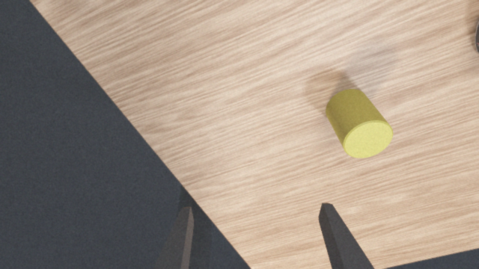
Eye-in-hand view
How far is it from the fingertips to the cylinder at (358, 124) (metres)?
Around 0.13 meters.

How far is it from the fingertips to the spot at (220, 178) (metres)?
Around 0.19 meters.

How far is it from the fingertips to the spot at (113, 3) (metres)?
Around 0.17 meters.

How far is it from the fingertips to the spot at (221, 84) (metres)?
Around 0.14 meters.

